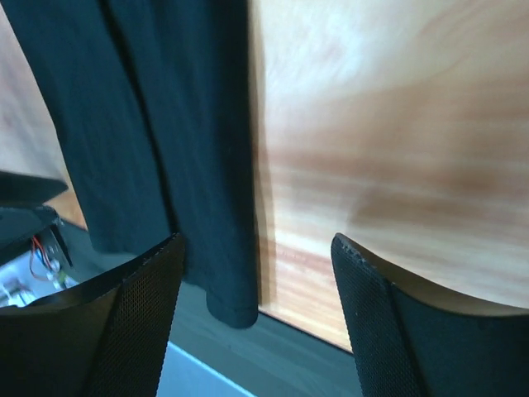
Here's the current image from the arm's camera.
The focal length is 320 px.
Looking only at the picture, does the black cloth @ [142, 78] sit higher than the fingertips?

yes

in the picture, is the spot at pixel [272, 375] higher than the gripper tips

no

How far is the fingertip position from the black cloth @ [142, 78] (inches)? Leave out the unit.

4.2

